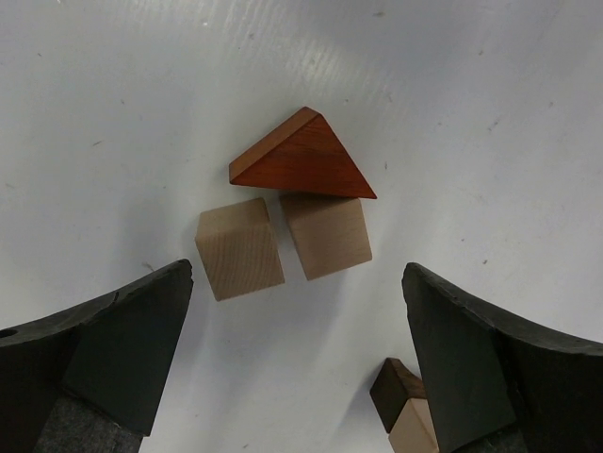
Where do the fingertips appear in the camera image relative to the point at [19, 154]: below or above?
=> below
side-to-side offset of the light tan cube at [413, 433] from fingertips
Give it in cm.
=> right 5.9
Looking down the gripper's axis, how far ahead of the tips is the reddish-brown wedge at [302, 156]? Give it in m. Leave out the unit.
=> 0.024
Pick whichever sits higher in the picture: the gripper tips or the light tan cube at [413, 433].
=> the gripper tips
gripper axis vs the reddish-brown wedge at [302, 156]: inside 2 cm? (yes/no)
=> no
